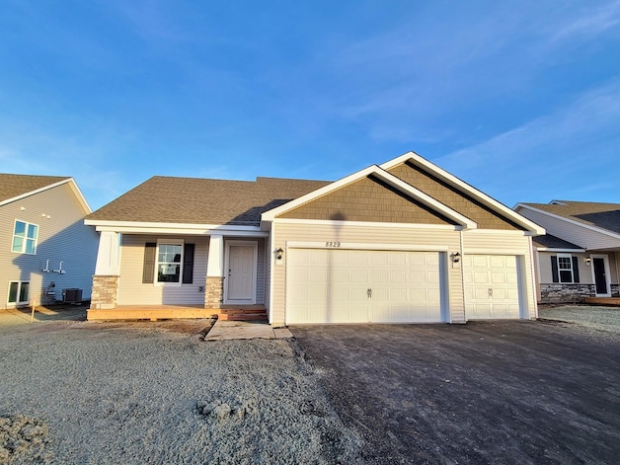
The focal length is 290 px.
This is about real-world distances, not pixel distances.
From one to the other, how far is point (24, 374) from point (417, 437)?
541 cm

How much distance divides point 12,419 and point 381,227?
8123 mm

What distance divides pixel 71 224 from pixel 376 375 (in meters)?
18.4

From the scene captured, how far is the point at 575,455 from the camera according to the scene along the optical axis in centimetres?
257

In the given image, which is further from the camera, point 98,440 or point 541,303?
point 541,303

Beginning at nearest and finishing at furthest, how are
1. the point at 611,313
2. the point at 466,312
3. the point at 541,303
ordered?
the point at 466,312 → the point at 611,313 → the point at 541,303

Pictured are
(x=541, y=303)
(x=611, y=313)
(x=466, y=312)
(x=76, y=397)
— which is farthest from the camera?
(x=541, y=303)

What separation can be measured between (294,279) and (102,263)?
627 cm

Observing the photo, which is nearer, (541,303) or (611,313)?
(611,313)

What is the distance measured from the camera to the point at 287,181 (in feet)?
47.8

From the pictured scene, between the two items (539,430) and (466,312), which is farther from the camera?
(466,312)

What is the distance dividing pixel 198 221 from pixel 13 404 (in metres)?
6.92

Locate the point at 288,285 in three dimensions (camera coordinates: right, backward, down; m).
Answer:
(-0.61, -8.35, 1.53)

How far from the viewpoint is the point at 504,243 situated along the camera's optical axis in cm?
991

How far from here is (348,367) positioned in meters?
4.72

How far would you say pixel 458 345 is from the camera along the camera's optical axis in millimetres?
6327

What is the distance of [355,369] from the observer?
464 centimetres

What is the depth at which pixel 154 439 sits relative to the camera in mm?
2641

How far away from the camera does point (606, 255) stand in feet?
51.6

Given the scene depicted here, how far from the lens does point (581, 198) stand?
2201cm

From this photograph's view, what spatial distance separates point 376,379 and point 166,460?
112 inches

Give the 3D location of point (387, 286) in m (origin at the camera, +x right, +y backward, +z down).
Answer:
(2.32, -8.77, 1.63)

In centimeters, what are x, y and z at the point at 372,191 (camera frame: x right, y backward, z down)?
(194, -907, -128)
